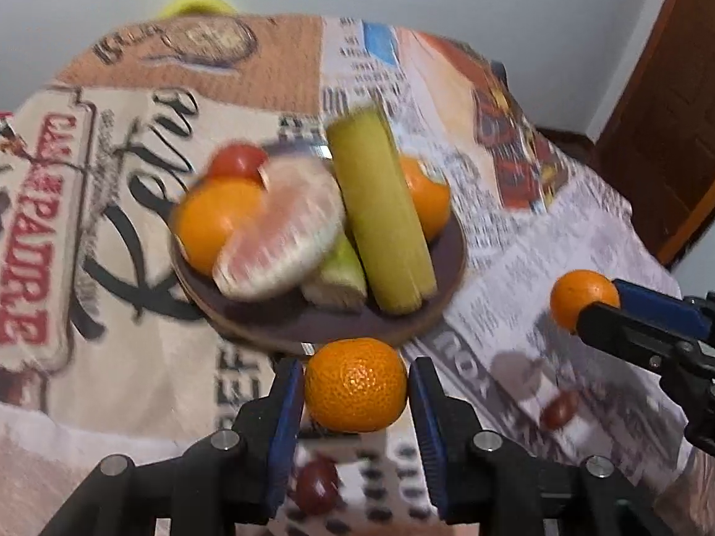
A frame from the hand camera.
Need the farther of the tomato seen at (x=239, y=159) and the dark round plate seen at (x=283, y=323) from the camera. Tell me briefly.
Probably the tomato.

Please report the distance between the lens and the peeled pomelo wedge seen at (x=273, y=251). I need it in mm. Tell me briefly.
Somewhere near 168 mm.

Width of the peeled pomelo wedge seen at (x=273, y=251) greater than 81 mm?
No

